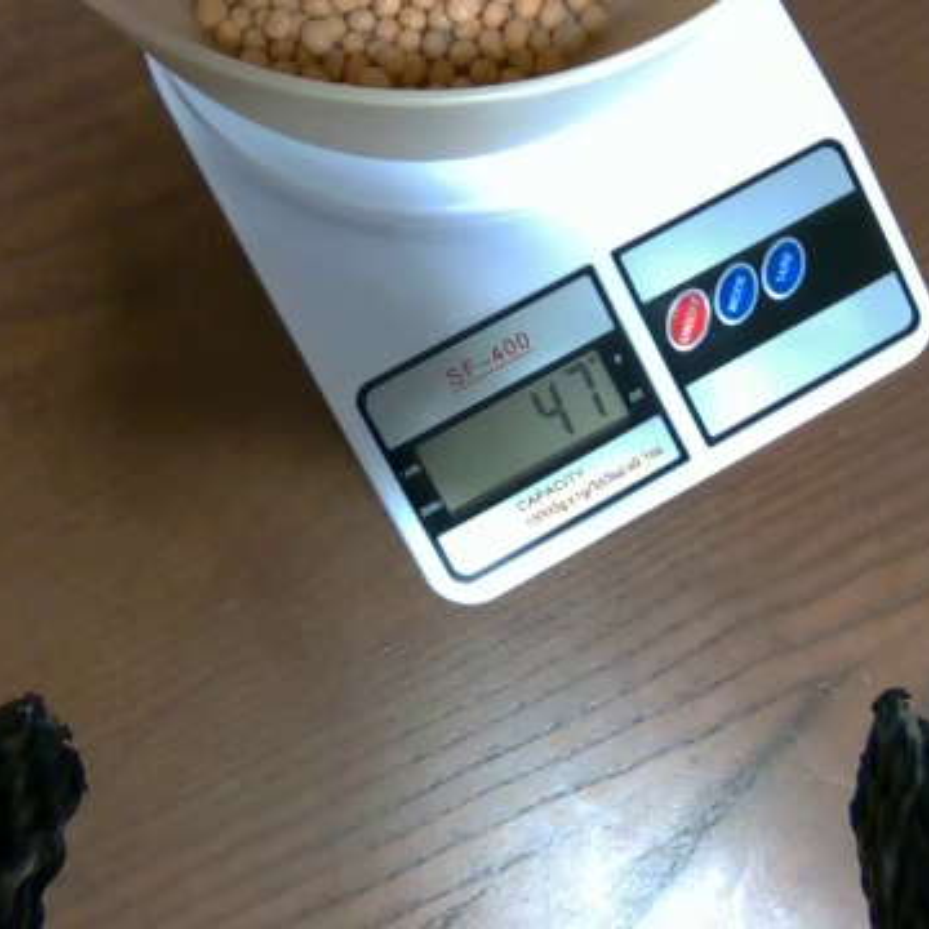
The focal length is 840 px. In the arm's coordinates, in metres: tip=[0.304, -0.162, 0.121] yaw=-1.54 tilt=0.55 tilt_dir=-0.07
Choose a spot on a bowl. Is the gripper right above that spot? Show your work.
Bowl: at (414, 117)
Spot straight below the gripper: (438, 640)
Error right in the picture ≈ -0.007 m
Error up in the picture ≈ 0.093 m
Picture right, in the arm's axes = (cos(yaw), sin(yaw)) = (cos(-1.54), sin(-1.54)) = (0.031, -1.000)
Picture up, in the arm's axes = (-sin(yaw), cos(yaw)) = (1.000, 0.031)
Move = error right × picture right + error up × picture up = -0.007 × (0.031, -1.000) + 0.093 × (1.000, 0.031) = (0.093, 0.010) m
New position = tip + move = (0.304, -0.162) + (0.093, 0.010) = (0.397, -0.152) m
Distance to move = √(0.093² + 0.010²) = 0.094 m
Lined up (within 0.02 m)? 0.094 ≥ 0.02, so no
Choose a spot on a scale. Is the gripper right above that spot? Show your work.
Scale: at (494, 285)
Spot straight below the gripper: (438, 640)
Error right in the picture ≈ 0.012 m
Error up in the picture ≈ 0.091 m
Picture right, in the arm's axes = (cos(yaw), sin(yaw)) = (cos(-1.54), sin(-1.54)) = (0.031, -1.000)
Picture up, in the arm's axes = (-sin(yaw), cos(yaw)) = (1.000, 0.031)
Move = error right × picture right + error up × picture up = 0.012 × (0.031, -1.000) + 0.091 × (1.000, 0.031) = (0.091, -0.009) m
New position = tip + move = (0.304, -0.162) + (0.091, -0.009) = (0.395, -0.171) m
Distance to move = √(0.091² + (-0.009)²) = 0.091 m
Lined up (within 0.02 m)? 0.091 ≥ 0.02, so no
